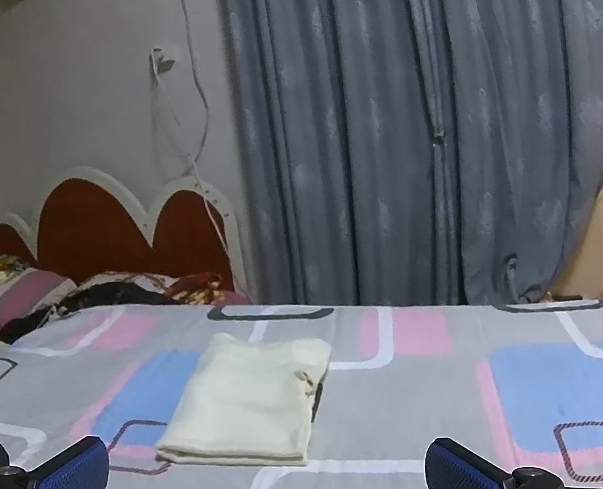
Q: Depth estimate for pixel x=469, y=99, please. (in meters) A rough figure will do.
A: 1.53 m.
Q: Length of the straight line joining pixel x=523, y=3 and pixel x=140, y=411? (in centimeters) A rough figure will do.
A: 169 cm.
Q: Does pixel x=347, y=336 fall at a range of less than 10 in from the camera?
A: No.
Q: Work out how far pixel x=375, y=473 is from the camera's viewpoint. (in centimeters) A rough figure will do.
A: 47 cm.
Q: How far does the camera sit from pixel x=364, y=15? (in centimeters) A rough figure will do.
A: 154 cm.
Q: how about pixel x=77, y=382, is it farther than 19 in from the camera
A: Yes.
